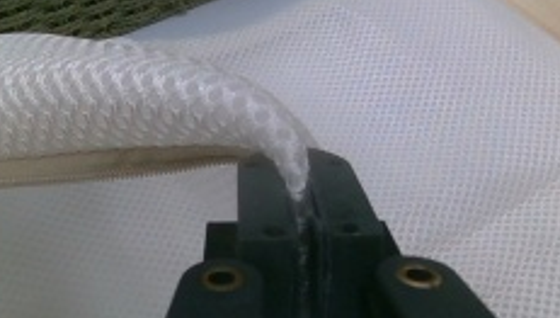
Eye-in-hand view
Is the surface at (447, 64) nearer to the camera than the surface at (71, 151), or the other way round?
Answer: The surface at (71, 151).
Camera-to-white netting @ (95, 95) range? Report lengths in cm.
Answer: ~10.7 centimeters.
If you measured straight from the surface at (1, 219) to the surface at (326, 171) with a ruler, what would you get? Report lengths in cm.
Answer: ~18.9 centimeters.
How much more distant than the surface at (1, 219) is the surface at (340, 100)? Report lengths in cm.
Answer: ~5.8 centimeters.
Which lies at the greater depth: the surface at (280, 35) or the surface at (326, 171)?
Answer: The surface at (280, 35).
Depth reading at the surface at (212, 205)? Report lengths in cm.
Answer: ~24.4 centimeters.
